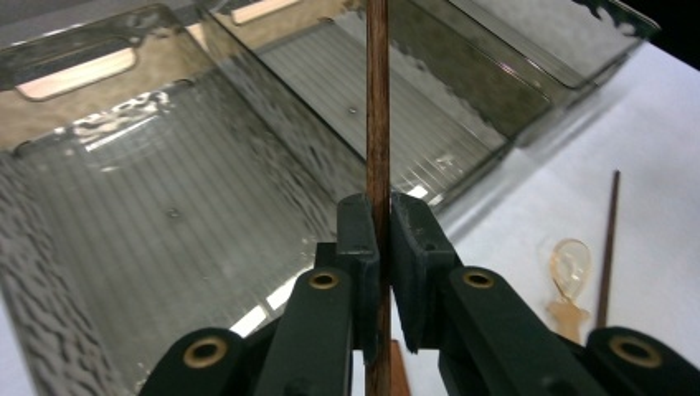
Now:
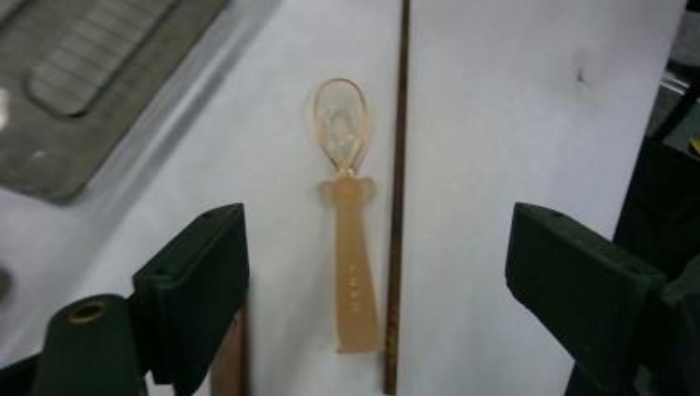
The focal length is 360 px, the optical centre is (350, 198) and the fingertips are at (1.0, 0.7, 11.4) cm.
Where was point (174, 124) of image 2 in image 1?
[457, 229]
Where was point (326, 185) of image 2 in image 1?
[555, 304]
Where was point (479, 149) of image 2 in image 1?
[661, 319]
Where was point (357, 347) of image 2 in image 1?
out of view
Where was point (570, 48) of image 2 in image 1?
out of view
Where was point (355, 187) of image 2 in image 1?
[579, 313]
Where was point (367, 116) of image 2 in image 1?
[589, 268]
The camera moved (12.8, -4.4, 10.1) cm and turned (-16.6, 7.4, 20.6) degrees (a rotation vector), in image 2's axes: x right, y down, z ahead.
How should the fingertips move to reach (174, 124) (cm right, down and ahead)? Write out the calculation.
Match in image 1: (457, 229)
Lens distortion: small
With the camera's turn undone = (457, 229) rotated by (16.6, -7.4, -20.6) degrees = (396, 94)
Parallax in x = 396 - 174 = 222 px
Pixels from centre = 396 - 350 = 46 px
Depth = (focal length * move right - pixels from centre * move ahead) / parallax = (360 * 12.8 - 46 * 10.1) / 222 = (4608 - 464.6) / 222 = 4143.4 / 222 = 18.7 cm
Right of the camera = (x - centre x) * depth / focal length = (174 - 350) * 18.7 / 360 = -9.1 cm
Down from the camera = (y - centre y) * depth / focal length = (124 - 198) * 18.7 / 360 = -3.8 cm
From the fingertips = (right, down, depth) - fingertips = (-9.1, -3.8, 18.7) - (1.0, 0.7, 11.4) = (-10.1, -4.5, 7.3) cm
Between the fingers? no
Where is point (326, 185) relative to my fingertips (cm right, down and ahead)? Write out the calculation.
Match in image 1: (555, 304)
Lens distortion: small
With the camera's turn undone = (555, 304) rotated by (16.6, -7.4, -20.6) degrees = (500, 131)
Parallax in x = 500 - 326 = 174 px
Pixels from centre = 500 - 350 = 150 px
Depth = (focal length * move right - pixels from centre * move ahead) / parallax = (360 * 12.8 - 150 * 10.1) / 174 = (4608 - 1515) / 174 = 3093 / 174 = 17.8 cm
Right of the camera = (x - centre x) * depth / focal length = (326 - 350) * 17.8 / 360 = -1.2 cm
Down from the camera = (y - centre y) * depth / focal length = (185 - 198) * 17.8 / 360 = -0.6 cm
From the fingertips = (right, down, depth) - fingertips = (-1.2, -0.6, 17.8) - (1.0, 0.7, 11.4) = (-2.2, -1.3, 6.4) cm
Between the fingers? no
